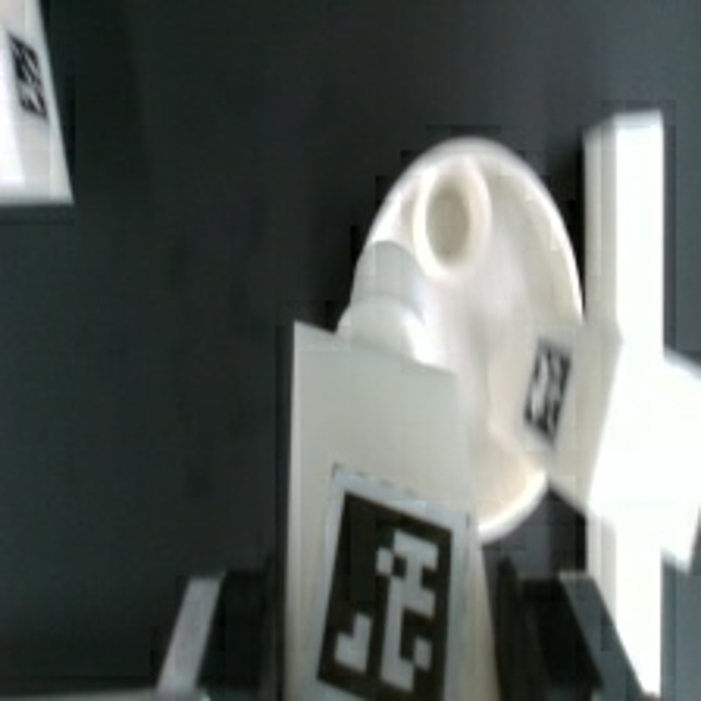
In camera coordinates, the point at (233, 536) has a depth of 25.0 centimetres.
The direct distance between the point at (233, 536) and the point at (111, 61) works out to 14.3 centimetres.
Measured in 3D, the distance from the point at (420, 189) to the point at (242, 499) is 12.3 centimetres.
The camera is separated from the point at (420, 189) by 21.6 centimetres.
